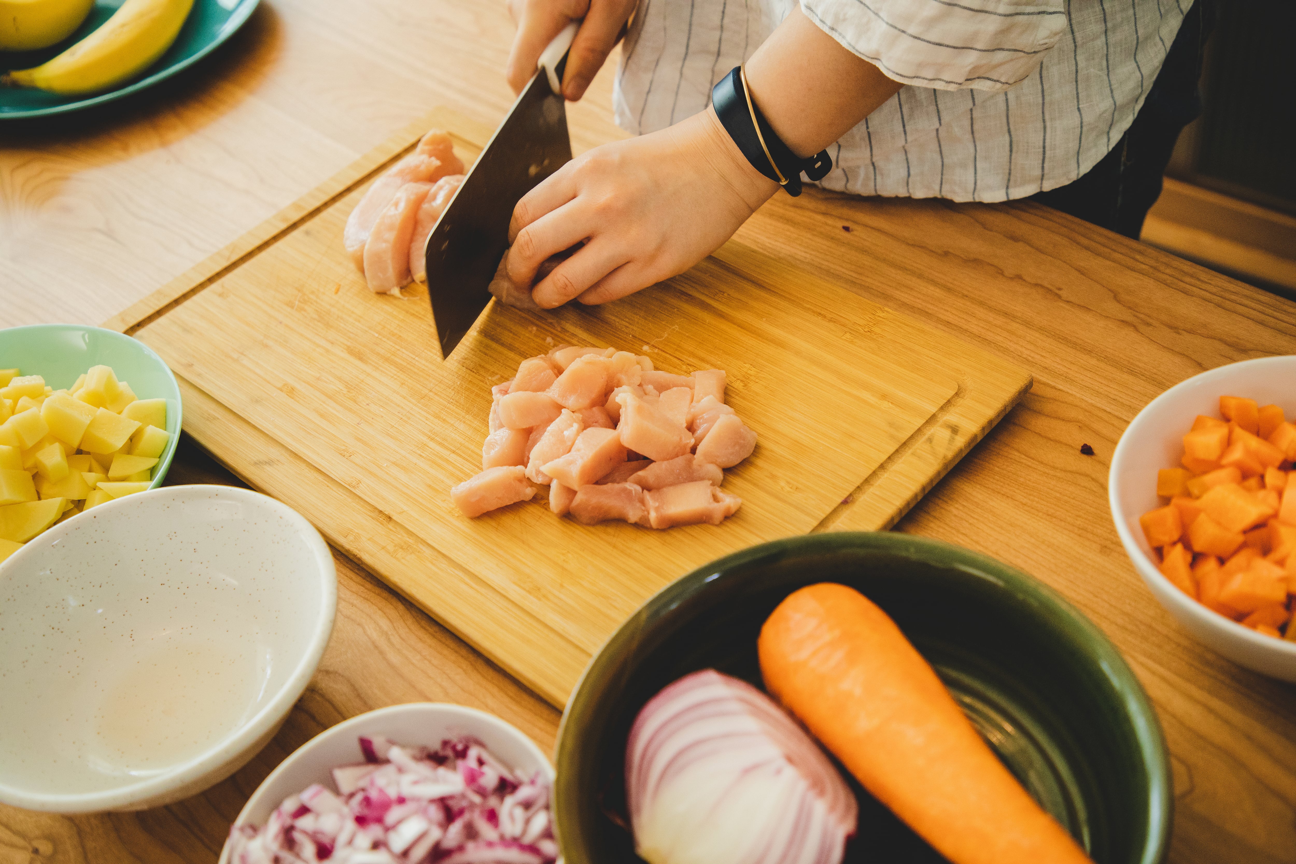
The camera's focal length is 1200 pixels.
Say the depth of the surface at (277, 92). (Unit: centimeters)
Looks like 102.2 centimeters.
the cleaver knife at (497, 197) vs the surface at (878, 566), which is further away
I'd go with the cleaver knife at (497, 197).
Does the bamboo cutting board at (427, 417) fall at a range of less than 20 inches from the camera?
no
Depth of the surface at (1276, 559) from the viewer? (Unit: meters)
0.535 meters, roughly.
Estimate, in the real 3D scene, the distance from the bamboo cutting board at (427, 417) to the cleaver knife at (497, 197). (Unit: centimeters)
About 14.8 centimeters.
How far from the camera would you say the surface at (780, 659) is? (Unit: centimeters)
Approximately 51.1 centimeters.
